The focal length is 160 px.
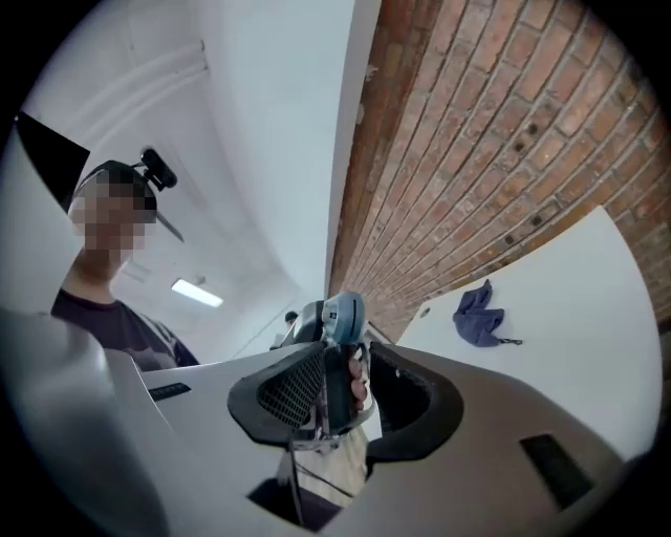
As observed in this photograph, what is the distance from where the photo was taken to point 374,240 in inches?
33.27

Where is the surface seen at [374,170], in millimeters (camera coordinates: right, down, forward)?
(125, -373, 552)

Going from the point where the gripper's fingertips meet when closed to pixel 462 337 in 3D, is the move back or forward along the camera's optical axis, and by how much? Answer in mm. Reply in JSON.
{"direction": "forward", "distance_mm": 216}

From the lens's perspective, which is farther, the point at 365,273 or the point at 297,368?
the point at 365,273

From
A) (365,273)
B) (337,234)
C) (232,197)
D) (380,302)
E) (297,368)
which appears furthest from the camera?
(232,197)

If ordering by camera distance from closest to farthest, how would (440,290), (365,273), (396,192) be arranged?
(396,192), (440,290), (365,273)

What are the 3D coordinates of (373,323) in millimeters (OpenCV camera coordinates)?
(388, 704, 1876)

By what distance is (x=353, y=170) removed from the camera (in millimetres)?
618

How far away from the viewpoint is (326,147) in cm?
46.7

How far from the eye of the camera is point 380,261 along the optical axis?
0.944m

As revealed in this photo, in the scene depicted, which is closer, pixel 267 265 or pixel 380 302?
pixel 380 302

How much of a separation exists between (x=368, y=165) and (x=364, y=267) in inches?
28.02

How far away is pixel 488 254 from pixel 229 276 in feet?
11.996

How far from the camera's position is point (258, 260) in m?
3.237

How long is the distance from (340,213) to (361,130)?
43.2 cm

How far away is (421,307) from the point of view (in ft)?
2.390

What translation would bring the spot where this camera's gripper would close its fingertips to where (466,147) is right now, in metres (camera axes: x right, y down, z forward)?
(0.331, -0.366, 0.185)

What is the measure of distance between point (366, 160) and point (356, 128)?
12.7 centimetres

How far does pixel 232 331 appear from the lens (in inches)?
119.84

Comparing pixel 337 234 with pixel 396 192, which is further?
pixel 337 234

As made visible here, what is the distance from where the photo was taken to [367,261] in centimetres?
104.8

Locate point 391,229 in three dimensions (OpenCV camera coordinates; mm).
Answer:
(228, -174, 705)

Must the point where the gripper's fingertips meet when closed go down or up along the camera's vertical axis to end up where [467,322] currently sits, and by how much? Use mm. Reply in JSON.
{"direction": "down", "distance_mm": 84}

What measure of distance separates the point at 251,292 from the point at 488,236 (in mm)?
4116

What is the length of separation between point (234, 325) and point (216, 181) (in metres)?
3.057

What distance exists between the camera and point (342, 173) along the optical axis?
1.929 ft

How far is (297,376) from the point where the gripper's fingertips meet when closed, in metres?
0.036
